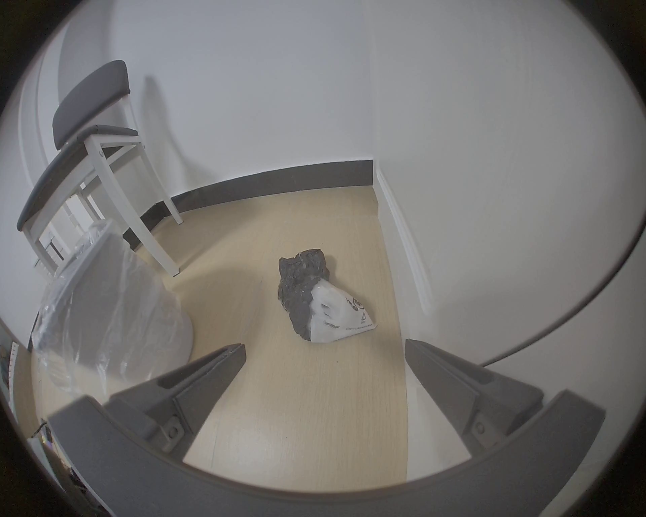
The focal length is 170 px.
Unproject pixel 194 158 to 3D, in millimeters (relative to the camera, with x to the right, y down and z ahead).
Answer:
(-510, -400, 529)

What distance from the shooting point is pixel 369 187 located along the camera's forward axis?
0.574 meters

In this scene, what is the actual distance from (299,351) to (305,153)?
1.866 feet

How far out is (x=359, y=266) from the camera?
338 millimetres

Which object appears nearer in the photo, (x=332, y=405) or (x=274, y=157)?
(x=332, y=405)

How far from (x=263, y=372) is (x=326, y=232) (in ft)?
1.055

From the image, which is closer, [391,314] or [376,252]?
[391,314]

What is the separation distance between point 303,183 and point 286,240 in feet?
0.961

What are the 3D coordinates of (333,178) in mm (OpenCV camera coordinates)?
(38, -286, 578)

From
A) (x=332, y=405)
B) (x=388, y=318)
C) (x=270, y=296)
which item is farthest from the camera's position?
(x=270, y=296)

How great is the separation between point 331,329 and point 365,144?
0.545 m

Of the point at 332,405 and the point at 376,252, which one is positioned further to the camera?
the point at 376,252

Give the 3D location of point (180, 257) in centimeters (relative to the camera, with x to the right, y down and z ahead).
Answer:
(-43.0, -0.5, 43.4)

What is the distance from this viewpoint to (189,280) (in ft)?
1.204

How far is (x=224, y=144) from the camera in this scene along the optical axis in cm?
49.8

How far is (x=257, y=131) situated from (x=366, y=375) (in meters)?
0.692

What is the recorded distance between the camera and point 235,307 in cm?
30.4

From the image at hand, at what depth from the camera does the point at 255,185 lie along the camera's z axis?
61.5 centimetres

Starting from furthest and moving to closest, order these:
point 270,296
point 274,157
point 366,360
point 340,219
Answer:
point 274,157 → point 340,219 → point 270,296 → point 366,360

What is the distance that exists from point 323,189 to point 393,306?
0.480 meters

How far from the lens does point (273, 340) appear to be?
0.254 m

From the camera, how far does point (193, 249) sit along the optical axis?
1.485 ft

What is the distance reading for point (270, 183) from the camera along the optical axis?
0.606 m
